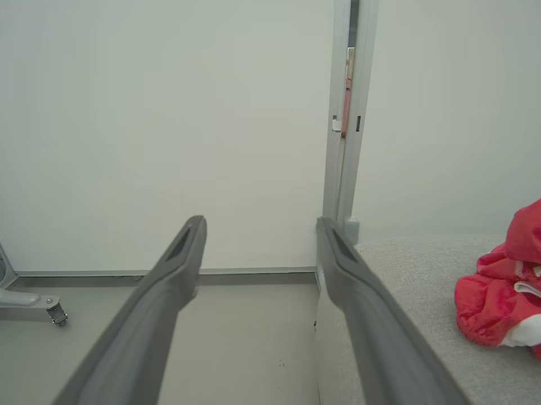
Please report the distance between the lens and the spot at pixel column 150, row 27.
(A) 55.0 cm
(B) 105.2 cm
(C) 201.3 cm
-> A
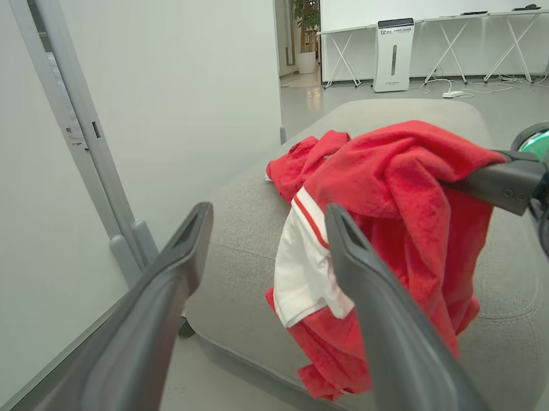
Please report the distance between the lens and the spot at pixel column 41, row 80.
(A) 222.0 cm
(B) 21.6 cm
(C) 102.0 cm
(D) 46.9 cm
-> D
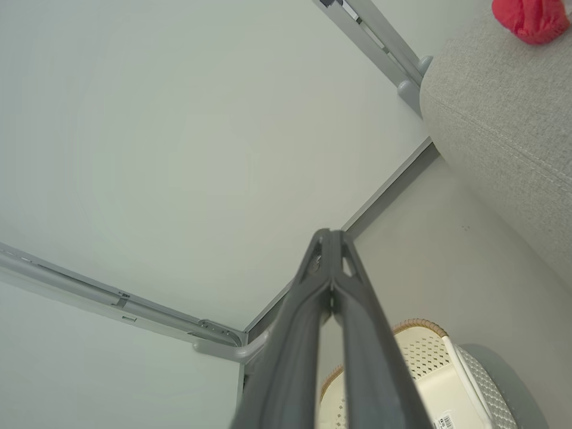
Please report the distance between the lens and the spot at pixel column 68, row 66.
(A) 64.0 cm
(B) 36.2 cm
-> A
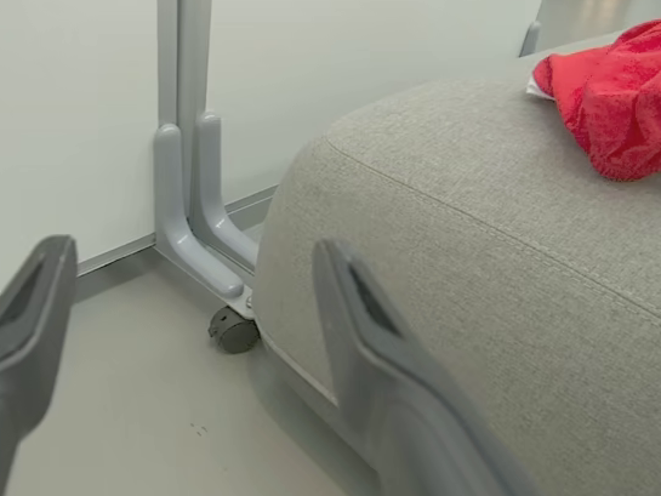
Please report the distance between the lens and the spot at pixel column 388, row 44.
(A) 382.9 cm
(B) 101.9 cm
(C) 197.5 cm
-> B
